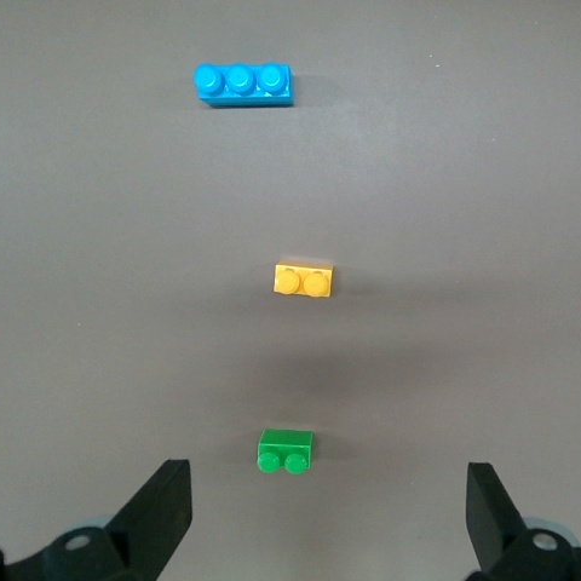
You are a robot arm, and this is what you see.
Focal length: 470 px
So in this frame, is the gripper off to the left or the right of the yellow block @ (293, 277)?
right

Should the gripper go down or up in the frame to widen its gap from the blue three-stud brick @ (224, 85)?
down

In the frame, is the green two-stud brick @ (286, 448) right or left of the jaws?
left

The gripper should back off from the blue three-stud brick @ (224, 85); which way should it move sideways?
right

Will moving the gripper forward by 20 cm undershoot the yellow block @ (293, 277) at the fingertips?
Yes.

